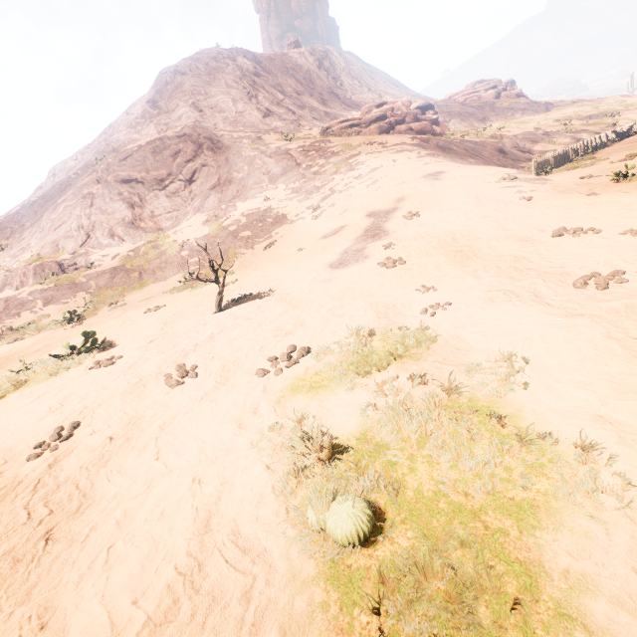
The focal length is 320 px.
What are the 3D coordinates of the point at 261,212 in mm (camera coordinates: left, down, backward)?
(3330, -6167, -18531)

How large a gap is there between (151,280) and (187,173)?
39.1 feet

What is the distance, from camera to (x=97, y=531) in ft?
9.30

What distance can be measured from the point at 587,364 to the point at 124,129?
4570 cm

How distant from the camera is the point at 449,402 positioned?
313 cm

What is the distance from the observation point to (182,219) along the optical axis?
23.5 meters

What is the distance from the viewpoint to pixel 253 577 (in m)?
2.10

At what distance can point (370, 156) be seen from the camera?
62.5 feet

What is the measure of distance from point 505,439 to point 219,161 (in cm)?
2703

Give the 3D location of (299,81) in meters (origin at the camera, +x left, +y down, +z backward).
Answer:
(3.13, -38.34, -51.44)

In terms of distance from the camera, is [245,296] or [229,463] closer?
[229,463]

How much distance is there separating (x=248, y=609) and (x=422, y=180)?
15837mm

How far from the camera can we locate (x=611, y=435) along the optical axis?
235cm

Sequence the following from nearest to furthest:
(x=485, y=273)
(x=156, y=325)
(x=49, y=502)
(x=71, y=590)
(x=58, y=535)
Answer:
(x=71, y=590), (x=58, y=535), (x=49, y=502), (x=485, y=273), (x=156, y=325)

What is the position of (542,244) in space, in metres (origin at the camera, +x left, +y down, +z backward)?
(-4.77, -1.58, -6.77)

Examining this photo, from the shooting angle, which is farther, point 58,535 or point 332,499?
point 58,535

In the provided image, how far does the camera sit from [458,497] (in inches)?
88.7

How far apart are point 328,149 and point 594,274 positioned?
2061 cm

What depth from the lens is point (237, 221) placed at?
18.3 m

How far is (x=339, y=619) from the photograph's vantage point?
1.78 meters

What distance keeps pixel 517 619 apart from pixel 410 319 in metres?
3.83

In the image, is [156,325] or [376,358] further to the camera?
[156,325]

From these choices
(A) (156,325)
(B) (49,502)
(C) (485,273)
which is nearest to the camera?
(B) (49,502)
